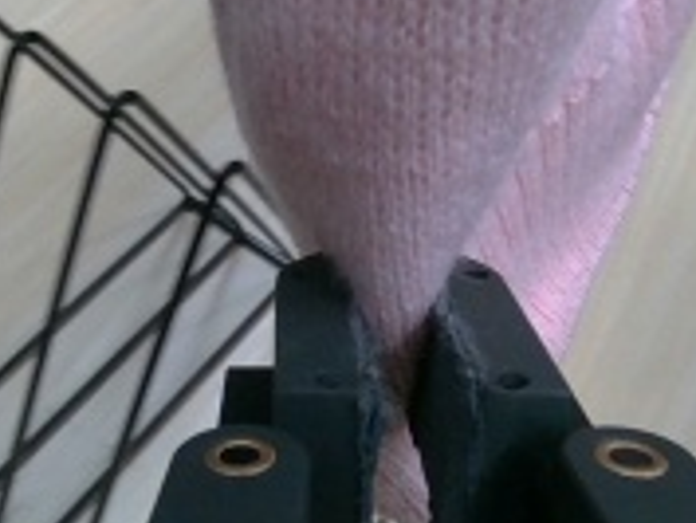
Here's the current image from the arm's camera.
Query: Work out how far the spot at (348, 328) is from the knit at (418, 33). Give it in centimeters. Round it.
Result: 3 cm
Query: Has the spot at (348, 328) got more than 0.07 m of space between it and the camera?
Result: yes
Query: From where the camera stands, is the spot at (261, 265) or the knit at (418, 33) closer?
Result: the knit at (418, 33)
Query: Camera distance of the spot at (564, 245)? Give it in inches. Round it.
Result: 6 in
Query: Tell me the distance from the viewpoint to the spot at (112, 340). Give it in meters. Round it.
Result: 0.36 m
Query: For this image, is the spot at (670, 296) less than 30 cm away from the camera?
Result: no
